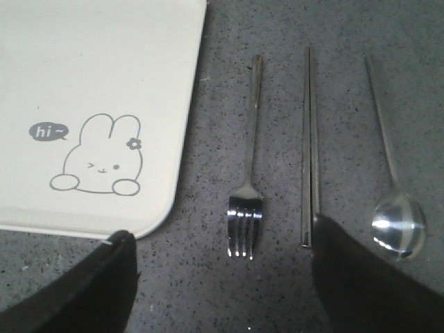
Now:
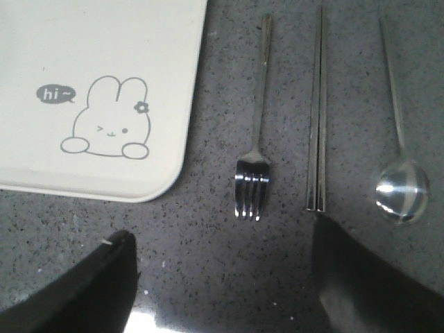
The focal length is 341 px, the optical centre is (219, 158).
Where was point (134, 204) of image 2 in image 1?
hidden
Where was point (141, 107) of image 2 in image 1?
[134, 144]
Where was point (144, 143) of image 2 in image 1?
[135, 180]
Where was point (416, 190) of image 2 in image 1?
[413, 225]
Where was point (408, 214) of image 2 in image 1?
[406, 250]
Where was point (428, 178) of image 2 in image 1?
[424, 212]
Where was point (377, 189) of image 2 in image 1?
[373, 224]
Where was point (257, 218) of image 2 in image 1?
[251, 256]
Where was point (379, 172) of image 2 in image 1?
[373, 206]
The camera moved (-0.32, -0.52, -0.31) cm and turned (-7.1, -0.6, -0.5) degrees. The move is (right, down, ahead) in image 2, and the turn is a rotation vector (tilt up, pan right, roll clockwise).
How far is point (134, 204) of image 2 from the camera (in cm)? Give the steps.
Same point in image 1: hidden, so can't triangulate
Estimated depth ≈ 25.0 cm
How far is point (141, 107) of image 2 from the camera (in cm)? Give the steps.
Same point in image 1: (134, 144)
Lens distortion: small
Corrected for the turn = (134, 144) rotated by (7.1, 0.6, 0.5) degrees = (137, 101)
Shift in y = 101 − 107 = -6 px, too small to triangulate
Estimated depth ≈ 27.4 cm
